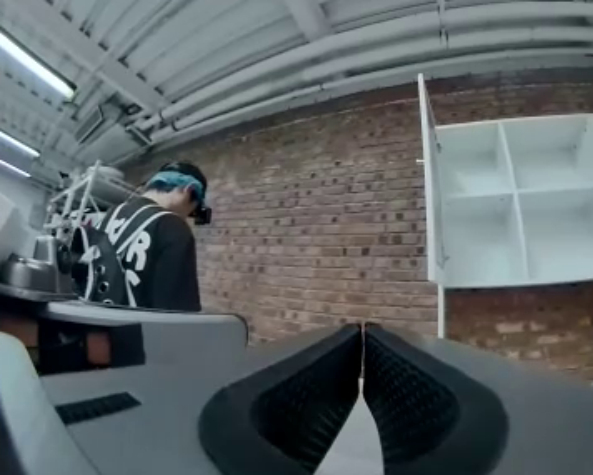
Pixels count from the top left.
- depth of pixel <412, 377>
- around 8.0 cm
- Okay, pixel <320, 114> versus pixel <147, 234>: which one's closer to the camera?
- pixel <147, 234>
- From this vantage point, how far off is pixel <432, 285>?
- around 102.7 cm
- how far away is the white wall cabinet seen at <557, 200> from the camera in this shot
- around 63.0 cm
